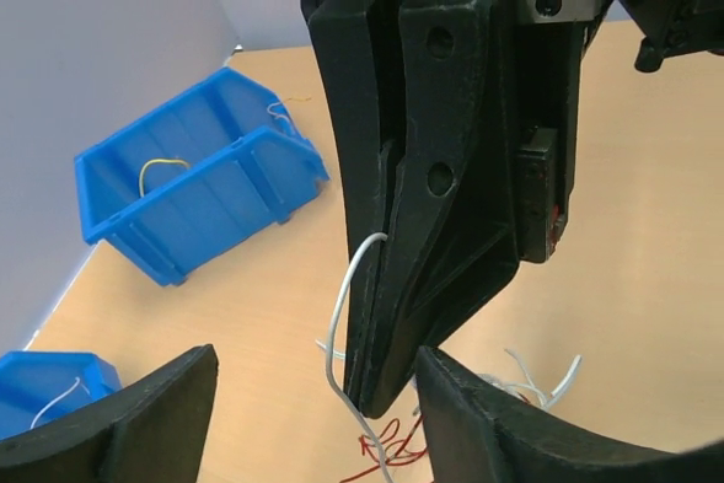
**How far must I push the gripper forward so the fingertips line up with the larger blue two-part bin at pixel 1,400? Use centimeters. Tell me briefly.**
Still 11.2 centimetres.

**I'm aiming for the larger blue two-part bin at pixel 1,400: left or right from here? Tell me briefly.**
Easy: left.

